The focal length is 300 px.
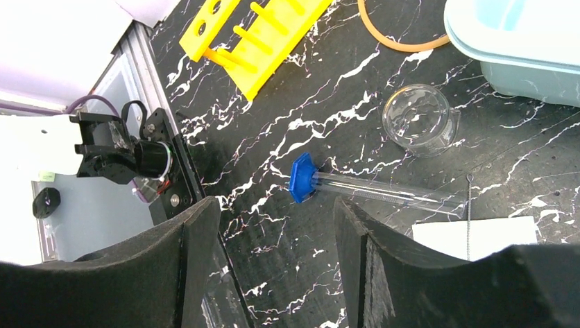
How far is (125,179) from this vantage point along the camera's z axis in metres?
0.44

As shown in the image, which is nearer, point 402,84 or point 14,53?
point 402,84

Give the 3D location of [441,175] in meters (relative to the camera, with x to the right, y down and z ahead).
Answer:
(0.148, 0.012, 0.291)

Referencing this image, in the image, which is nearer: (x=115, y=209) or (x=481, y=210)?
(x=481, y=210)

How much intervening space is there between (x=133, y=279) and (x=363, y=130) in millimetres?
302

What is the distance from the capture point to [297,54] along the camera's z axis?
39.8cm

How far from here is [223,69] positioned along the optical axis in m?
0.47

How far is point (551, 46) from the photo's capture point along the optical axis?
0.14m

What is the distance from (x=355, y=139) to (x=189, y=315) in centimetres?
27.5

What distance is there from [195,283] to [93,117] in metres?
0.38

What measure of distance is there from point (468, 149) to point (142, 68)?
0.58 meters

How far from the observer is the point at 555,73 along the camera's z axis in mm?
171

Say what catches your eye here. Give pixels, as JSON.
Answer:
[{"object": "tiny glass beaker", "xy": [418, 121]}, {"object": "blue-capped clear tube", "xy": [374, 191]}]

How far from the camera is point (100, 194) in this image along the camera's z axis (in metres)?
0.63

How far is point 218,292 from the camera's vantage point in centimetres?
43.1

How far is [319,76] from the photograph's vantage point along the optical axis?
0.38 m

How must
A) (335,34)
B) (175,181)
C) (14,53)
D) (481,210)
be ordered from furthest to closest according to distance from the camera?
(14,53)
(175,181)
(335,34)
(481,210)

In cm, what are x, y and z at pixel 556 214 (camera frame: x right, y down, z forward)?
(21.8, 4.2, 24.3)
